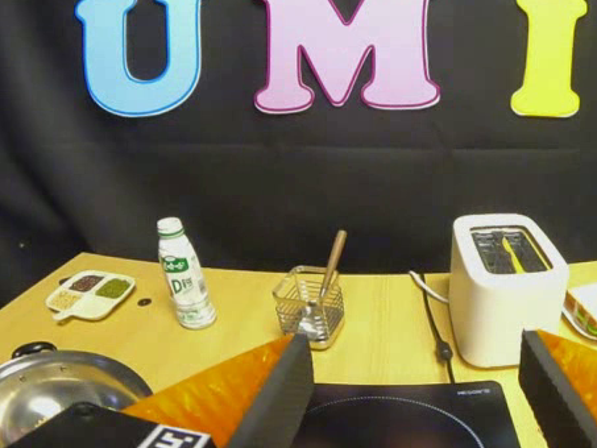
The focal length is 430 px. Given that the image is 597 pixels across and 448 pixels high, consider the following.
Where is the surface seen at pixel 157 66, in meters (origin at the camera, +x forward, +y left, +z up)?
(0.827, 0.324, 0.360)

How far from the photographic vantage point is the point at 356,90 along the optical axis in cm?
80.6

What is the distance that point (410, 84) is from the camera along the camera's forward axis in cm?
78.8

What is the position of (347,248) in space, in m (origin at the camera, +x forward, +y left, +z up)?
(0.963, -0.109, -0.063)

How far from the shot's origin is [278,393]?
119 mm

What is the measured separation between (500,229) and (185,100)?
684 millimetres

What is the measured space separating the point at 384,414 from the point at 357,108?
650 mm

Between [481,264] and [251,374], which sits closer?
[251,374]

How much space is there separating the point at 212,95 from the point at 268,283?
44.6 centimetres

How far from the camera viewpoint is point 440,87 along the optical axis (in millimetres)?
780

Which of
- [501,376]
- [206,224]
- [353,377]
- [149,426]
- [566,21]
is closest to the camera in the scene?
[149,426]

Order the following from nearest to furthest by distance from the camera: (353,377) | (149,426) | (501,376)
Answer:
(149,426)
(501,376)
(353,377)

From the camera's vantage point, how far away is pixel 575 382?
9.5cm

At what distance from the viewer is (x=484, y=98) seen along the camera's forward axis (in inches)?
30.52

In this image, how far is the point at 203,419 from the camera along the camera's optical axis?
102mm

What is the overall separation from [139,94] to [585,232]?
3.654ft

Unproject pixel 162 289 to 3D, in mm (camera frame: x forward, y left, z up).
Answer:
(844, 286, -159)

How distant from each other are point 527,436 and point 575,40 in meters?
0.867

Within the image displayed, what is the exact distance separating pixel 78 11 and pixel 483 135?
0.981 meters

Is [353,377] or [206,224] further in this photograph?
[206,224]

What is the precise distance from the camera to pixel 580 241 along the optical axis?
87.9 cm

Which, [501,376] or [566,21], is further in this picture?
[566,21]

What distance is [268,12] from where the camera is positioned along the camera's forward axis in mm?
758
